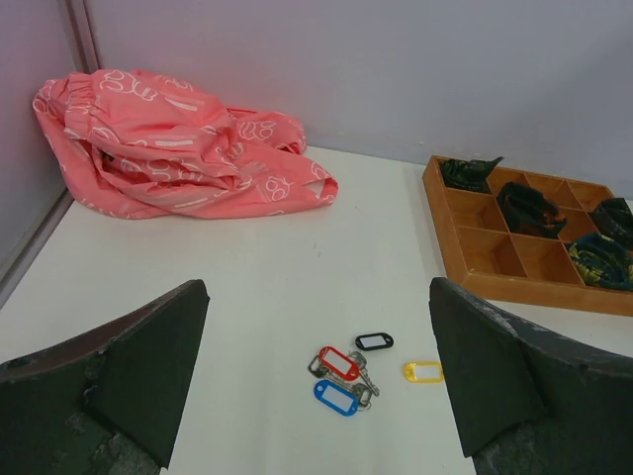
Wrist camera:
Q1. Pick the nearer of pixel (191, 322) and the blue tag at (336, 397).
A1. Pixel (191, 322).

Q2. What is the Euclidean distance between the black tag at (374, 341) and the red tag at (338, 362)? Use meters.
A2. 0.05 m.

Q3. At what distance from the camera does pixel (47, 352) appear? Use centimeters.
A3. 8 cm.

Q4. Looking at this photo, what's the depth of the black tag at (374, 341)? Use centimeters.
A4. 45 cm.

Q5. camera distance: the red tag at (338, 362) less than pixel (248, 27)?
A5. Yes.

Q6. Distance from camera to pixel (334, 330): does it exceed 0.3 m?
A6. Yes.

